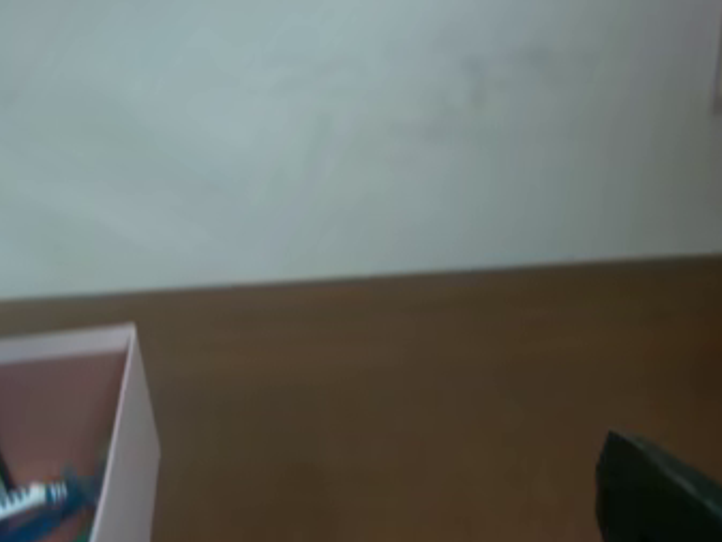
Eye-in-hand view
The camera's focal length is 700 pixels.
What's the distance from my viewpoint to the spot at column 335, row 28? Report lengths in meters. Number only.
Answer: 0.554
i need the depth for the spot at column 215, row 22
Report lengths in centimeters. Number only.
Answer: 54.6
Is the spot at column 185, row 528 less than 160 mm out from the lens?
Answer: no
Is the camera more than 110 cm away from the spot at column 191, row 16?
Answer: no
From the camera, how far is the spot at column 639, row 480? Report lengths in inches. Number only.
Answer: 3.7
